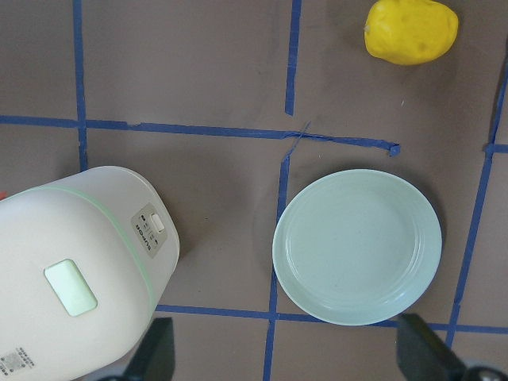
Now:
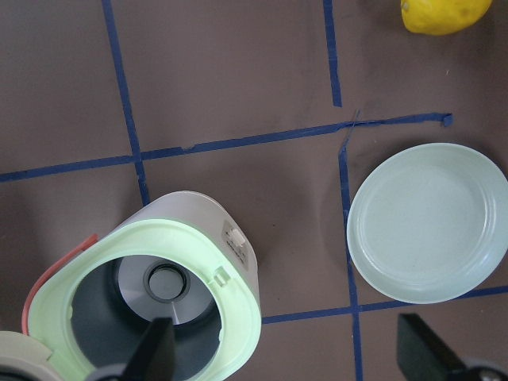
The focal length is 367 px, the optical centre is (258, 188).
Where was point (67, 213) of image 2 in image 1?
[3, 165]
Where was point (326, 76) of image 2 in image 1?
[283, 82]
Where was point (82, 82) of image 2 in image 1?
[38, 38]
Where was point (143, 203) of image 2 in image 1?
[78, 172]
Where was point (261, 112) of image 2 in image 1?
[212, 104]
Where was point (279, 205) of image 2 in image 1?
[215, 200]
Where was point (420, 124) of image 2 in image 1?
[367, 148]
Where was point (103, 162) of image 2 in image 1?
[47, 122]
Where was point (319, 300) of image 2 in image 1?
[238, 300]
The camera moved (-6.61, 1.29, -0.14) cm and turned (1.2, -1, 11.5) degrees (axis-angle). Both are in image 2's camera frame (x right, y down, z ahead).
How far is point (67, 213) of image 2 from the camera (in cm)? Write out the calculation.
In image 1: (3, 165)
Lens distortion: small
Corrected for the turn = (3, 165) rotated by (-1.2, 1, -11.5) degrees = (14, 223)
Shift in x = 14 - 67 = -53 px
Pixels from centre = 14 - 258 = -244 px
Depth = (focal length × move right - pixels from centre × move ahead) / shift = (367 × (-6.61) - (-244) × (-0.14)) / (-53) = (-2425.87 - 34.16) / (-53) = -2460.03 / (-53) = 46.4 cm
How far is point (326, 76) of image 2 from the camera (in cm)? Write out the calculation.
In image 1: (283, 82)
Lens distortion: small
Corrected for the turn = (283, 82) rotated by (-1.2, 1, -11.5) degrees = (268, 87)
Shift in x = 268 - 326 = -58 px
Pixels from centre = 268 - 258 = 10 px
Depth = (focal length × move right - pixels from centre × move ahead) / shift = (367 × (-6.61) - 10 × (-0.14)) / (-58) = (-2425.87 - (-1.4)) / (-58) = -2424.47 / (-58) = 41.8 cm
